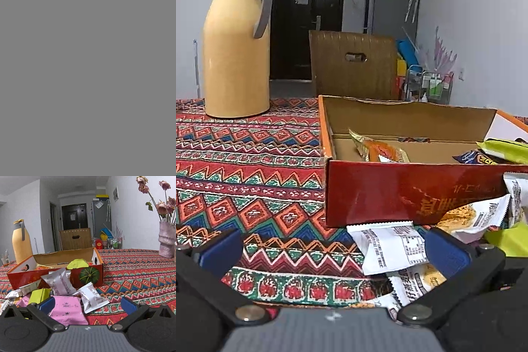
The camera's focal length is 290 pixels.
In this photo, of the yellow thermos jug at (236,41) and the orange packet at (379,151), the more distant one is the yellow thermos jug.
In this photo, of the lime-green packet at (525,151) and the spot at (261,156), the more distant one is the spot at (261,156).
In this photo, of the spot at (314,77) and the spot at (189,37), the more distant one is the spot at (189,37).
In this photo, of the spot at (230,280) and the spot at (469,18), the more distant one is the spot at (469,18).
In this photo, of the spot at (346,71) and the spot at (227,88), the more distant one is the spot at (346,71).
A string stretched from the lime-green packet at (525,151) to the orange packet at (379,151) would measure 18.4 cm.
